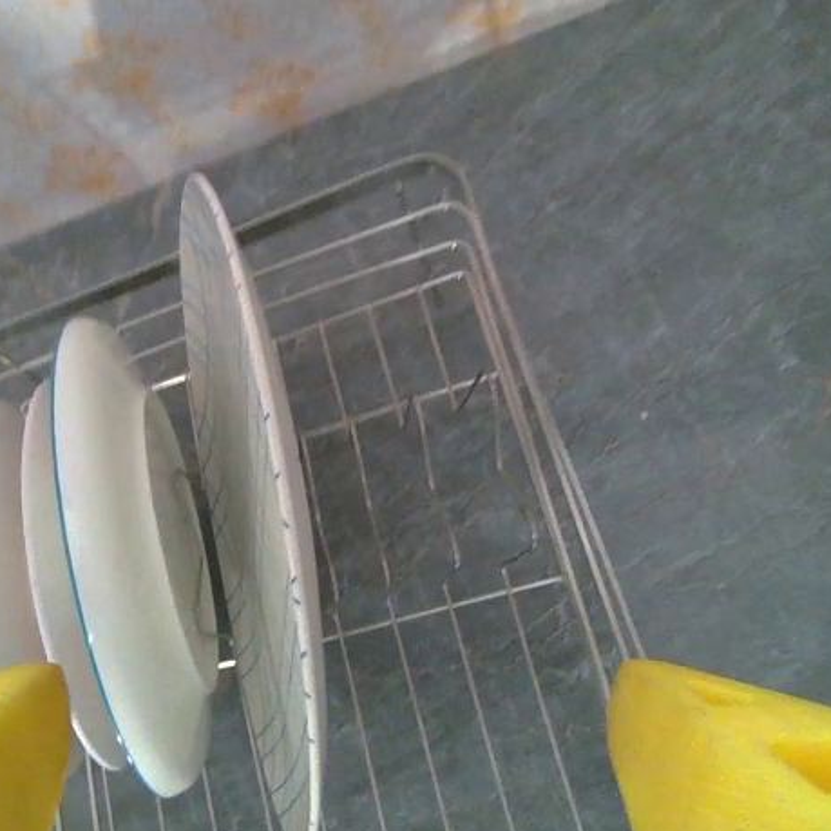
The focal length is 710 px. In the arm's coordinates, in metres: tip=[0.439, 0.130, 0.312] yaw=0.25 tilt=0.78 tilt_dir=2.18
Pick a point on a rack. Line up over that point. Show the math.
Rack: pixel (480, 632)
Where the gripper would land: (531, 640)
Offset right in the picture ~ -0.026 m
Offset up in the picture ~ 0.004 m
Picture right, in the arm's axes = (cos(yaw), sin(yaw)) = (cos(0.25), sin(0.25)) = (0.969, 0.247)
Picture up, in the arm's axes = (-sin(yaw), cos(yaw)) = (-0.247, 0.969)
Move = offset right * picture right + offset up * picture up = -0.026 * (0.969, 0.247) + 0.004 * (-0.247, 0.969) = (-0.026, -0.003) m
Target = tip + move = (0.439, 0.130) + (-0.026, -0.003) = (0.413, 0.127) m
Distance to move = sqrt((-0.026)**2 + (-0.003)**2) = 0.026 m
Lined up to begin with (within 0.02 m)? 0.026 >= 0.02, so no
